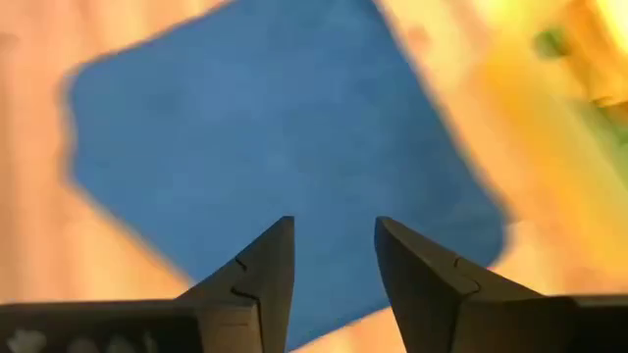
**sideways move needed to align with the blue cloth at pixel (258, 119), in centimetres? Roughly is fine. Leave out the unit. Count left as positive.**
5

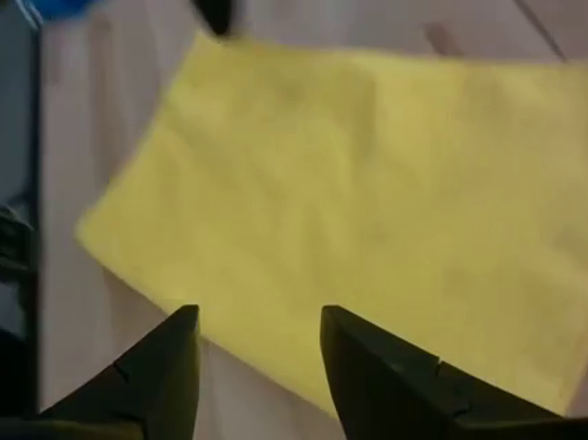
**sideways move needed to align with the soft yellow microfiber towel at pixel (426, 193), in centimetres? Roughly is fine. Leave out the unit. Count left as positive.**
-9

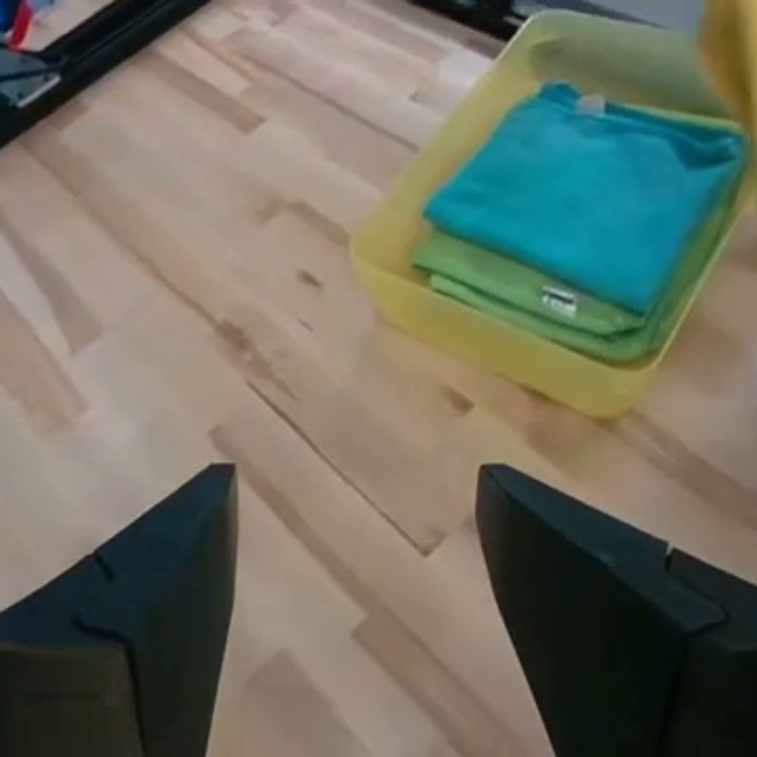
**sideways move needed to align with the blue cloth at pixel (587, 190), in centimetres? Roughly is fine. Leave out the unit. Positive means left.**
-17

